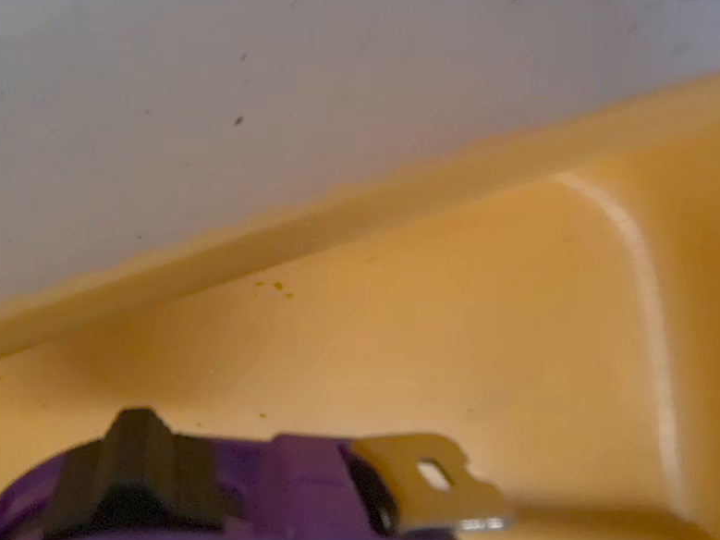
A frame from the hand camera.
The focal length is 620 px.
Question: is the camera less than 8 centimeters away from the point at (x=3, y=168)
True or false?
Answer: false

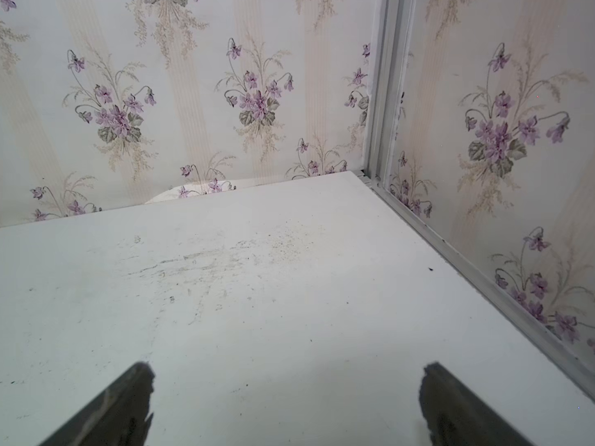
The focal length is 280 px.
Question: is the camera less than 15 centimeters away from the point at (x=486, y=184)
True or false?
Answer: false

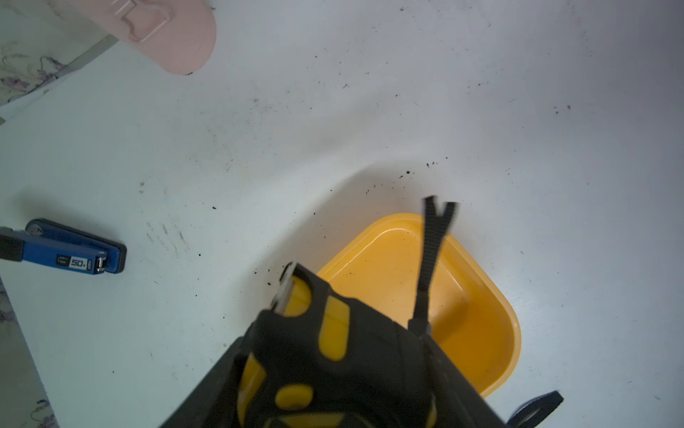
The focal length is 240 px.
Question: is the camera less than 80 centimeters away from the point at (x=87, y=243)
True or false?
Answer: true

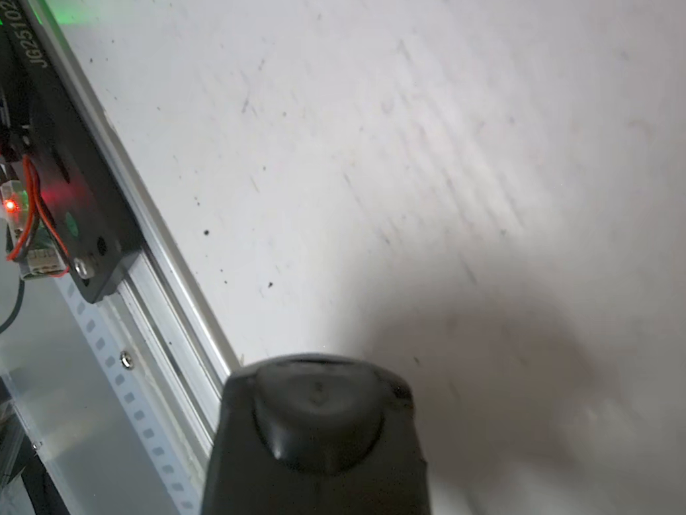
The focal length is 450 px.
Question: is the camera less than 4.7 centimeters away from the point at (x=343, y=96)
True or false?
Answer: false

